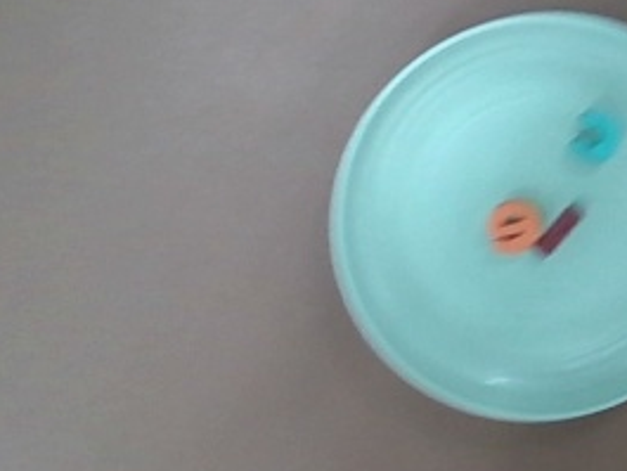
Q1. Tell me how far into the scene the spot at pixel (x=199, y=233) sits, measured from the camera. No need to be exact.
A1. 0.46 metres or so.

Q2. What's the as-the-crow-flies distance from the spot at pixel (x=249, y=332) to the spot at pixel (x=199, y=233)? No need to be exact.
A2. Around 0.06 metres.

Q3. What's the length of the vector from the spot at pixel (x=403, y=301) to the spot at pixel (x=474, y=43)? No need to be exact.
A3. That's roughly 0.13 metres.

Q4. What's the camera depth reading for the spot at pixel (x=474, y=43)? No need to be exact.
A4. The depth is 0.40 metres.

